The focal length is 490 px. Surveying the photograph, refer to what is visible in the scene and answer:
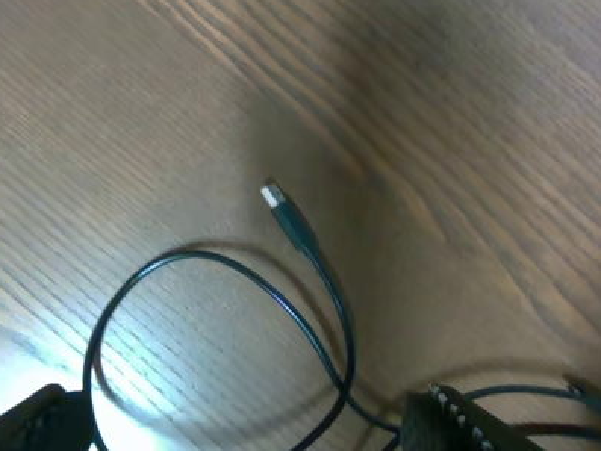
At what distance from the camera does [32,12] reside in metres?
0.261

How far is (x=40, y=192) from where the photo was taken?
25.7cm

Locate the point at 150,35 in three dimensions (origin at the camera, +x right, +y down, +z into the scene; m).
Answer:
(-0.085, -0.107, 0.273)

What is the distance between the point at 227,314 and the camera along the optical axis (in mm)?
272

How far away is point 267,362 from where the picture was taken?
0.902 ft

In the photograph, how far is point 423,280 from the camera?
295 mm

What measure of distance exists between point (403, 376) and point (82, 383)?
0.181 metres

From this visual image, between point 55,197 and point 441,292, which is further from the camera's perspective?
point 441,292

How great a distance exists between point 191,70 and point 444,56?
150 mm

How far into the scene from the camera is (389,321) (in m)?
0.290

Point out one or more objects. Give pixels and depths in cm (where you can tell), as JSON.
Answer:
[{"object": "silver plug", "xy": [276, 195], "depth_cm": 28.1}, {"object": "cables", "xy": [203, 258]}]

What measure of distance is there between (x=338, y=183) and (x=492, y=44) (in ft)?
0.423

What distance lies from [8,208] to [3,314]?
0.058m

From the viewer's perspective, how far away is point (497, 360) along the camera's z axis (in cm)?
30.1

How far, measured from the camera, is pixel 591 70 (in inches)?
12.75

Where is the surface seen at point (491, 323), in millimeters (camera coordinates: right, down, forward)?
(112, 58, 302)

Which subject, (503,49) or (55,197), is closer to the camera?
(55,197)

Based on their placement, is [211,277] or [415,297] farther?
[415,297]
